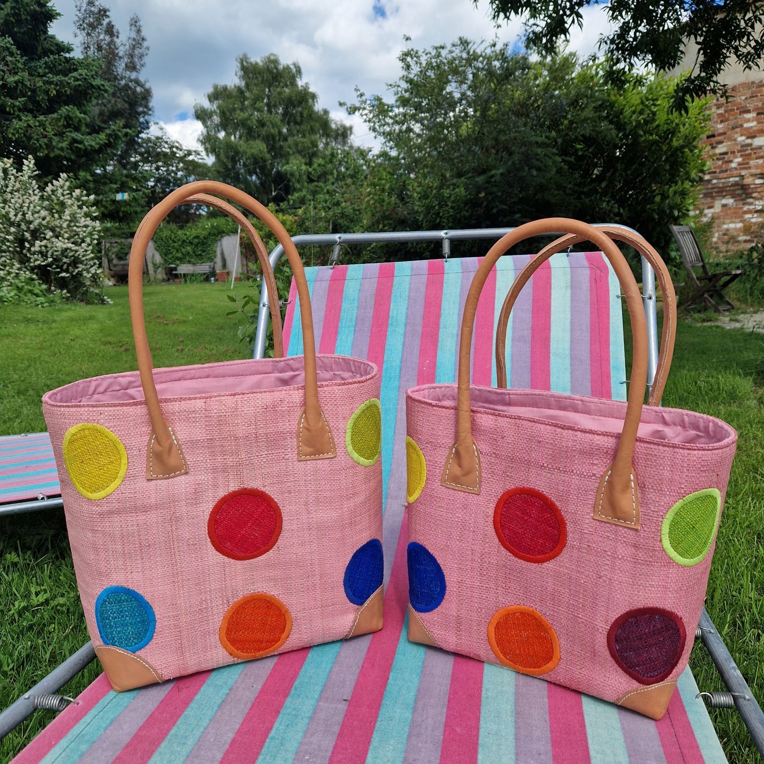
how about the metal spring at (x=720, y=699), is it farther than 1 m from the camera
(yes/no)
No.
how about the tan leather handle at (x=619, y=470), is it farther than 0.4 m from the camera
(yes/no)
Yes.
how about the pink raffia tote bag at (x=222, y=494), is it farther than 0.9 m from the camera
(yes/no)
No.
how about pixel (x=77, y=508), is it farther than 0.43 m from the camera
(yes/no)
Yes.
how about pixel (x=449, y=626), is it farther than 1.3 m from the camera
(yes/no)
No.
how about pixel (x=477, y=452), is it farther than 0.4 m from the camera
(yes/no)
Yes.
